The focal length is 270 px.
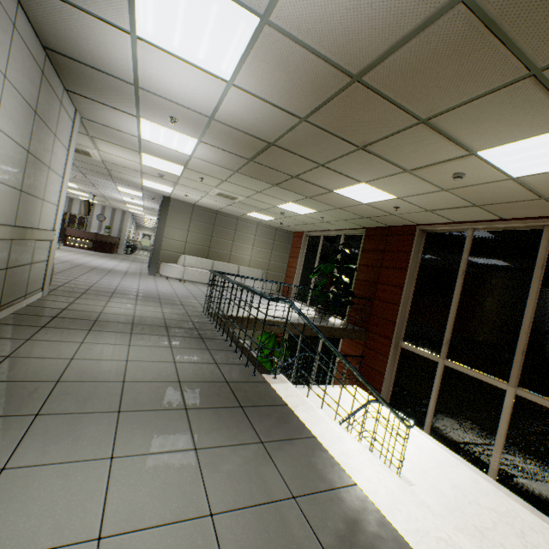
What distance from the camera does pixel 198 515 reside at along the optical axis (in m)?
1.41

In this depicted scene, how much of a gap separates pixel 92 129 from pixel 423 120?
19.6 ft

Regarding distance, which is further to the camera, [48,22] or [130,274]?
[130,274]

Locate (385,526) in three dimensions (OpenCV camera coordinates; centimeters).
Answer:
(64, 144, 157)

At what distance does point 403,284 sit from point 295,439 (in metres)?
6.51

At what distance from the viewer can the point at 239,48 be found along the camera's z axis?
8.54 feet

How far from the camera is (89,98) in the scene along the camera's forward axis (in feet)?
13.9

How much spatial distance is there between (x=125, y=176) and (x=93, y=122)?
4.27 metres

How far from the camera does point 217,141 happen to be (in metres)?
4.80

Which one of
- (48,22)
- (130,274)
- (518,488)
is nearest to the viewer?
(48,22)

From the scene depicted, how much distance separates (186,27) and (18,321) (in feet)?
12.7

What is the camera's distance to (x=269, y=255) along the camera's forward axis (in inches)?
528

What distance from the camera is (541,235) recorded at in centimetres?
529

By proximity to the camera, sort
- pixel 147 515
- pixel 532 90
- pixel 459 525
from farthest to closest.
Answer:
pixel 459 525 → pixel 532 90 → pixel 147 515

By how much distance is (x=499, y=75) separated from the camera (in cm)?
231

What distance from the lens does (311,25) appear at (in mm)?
2207

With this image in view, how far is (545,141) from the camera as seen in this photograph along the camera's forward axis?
3025mm

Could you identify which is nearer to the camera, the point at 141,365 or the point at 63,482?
the point at 63,482

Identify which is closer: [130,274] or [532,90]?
[532,90]

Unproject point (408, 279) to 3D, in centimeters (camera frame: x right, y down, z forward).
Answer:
(368, 13, 753)

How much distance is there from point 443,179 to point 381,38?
118 inches

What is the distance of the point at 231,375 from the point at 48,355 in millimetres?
1852

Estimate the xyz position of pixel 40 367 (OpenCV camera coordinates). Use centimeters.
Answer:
(-213, 85, 250)
